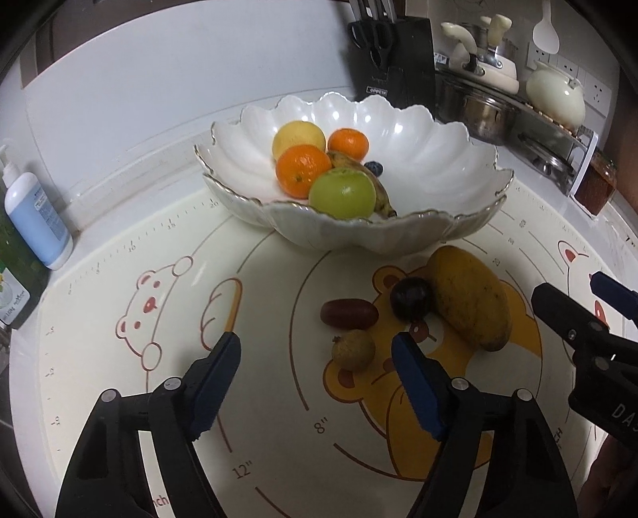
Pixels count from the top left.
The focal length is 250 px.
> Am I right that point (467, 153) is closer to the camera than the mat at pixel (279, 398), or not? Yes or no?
no
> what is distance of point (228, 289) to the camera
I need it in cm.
roughly 16.6 centimetres
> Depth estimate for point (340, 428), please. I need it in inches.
roughly 4.3 inches
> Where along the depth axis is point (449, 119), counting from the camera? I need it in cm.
roughly 41.6 centimetres
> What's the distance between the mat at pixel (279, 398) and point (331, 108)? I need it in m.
roughly 0.327 metres
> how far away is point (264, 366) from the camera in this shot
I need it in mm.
roughly 132 millimetres
